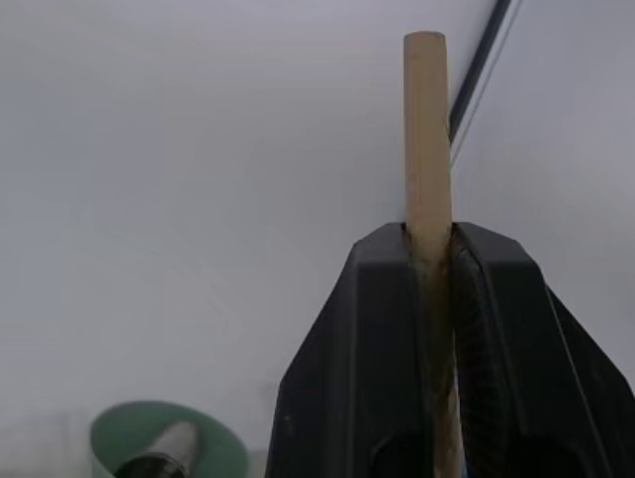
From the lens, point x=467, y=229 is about 9.0 centimeters away.
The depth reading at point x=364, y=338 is 6.7 centimeters.
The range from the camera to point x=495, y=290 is 7.2 centimeters.
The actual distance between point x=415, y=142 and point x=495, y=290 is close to 3.6 centimeters.
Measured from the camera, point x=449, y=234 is 9.4 centimeters away.
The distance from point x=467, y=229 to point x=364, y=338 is 3.0 centimeters.
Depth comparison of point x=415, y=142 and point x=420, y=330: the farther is point x=415, y=142.
